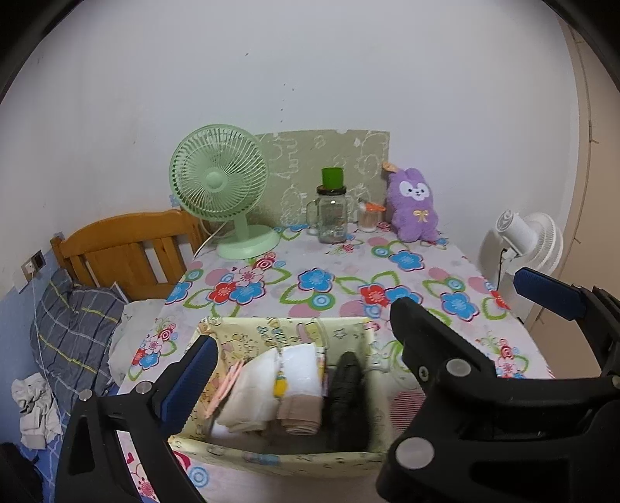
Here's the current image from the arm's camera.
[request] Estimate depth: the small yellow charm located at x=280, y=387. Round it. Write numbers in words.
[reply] twenty centimetres
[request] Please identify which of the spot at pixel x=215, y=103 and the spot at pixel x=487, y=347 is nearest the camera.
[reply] the spot at pixel x=487, y=347
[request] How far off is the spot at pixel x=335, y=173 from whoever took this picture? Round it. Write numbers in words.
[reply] fifty-three centimetres
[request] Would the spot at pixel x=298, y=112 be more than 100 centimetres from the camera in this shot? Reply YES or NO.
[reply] NO
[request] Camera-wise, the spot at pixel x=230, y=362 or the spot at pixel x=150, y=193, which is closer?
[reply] the spot at pixel x=230, y=362
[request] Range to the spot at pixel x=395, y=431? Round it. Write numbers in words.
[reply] twenty-two centimetres
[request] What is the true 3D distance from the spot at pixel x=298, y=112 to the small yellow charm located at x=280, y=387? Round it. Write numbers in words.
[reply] sixty-four centimetres
